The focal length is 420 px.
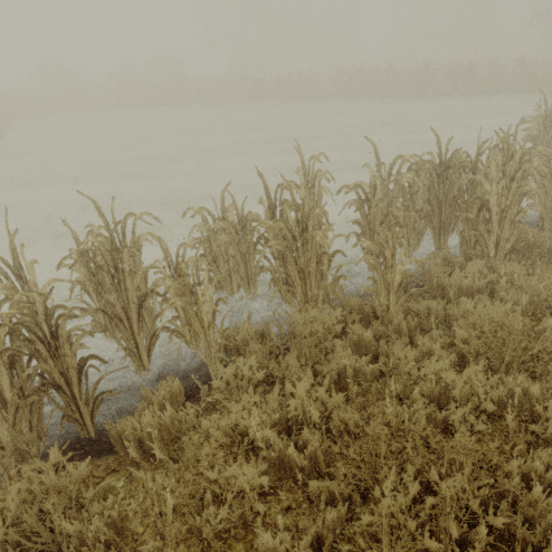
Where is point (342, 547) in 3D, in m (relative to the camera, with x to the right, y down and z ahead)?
(0.44, 1.74, 2.73)

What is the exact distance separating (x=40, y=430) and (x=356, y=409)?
9.94ft

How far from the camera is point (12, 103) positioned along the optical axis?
25.8 meters

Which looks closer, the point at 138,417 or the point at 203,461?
the point at 203,461

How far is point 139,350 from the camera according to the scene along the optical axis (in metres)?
4.88

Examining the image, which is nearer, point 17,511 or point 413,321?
point 17,511

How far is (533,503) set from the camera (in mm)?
2800

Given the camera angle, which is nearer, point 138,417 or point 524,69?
point 138,417

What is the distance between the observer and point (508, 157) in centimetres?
532

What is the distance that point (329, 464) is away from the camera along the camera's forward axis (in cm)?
356

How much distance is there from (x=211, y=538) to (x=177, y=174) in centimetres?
1299

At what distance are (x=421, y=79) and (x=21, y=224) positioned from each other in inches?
803

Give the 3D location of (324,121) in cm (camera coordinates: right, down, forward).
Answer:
(248, -782, 2049)

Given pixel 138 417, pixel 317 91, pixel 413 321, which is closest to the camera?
pixel 138 417

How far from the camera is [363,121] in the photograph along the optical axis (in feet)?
64.6

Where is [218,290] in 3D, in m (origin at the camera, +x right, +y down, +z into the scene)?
(-0.84, 0.20, 6.43)

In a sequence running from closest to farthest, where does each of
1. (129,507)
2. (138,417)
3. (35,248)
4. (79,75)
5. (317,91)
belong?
(129,507), (138,417), (35,248), (317,91), (79,75)

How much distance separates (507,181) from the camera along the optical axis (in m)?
5.96

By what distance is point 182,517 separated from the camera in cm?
338

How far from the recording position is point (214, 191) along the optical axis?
1243cm

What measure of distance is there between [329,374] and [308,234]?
61.8 inches

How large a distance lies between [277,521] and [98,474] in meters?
1.65
